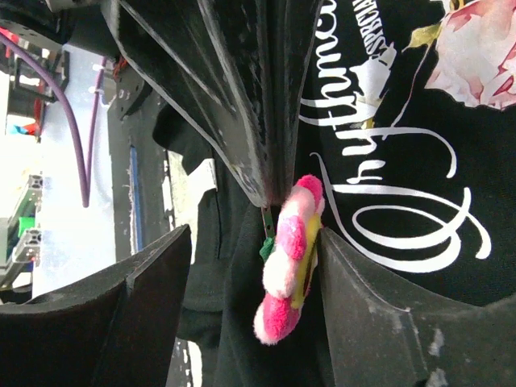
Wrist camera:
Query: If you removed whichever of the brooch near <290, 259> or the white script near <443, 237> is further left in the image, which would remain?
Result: The white script.
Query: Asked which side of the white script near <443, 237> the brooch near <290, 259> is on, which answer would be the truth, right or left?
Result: Left.
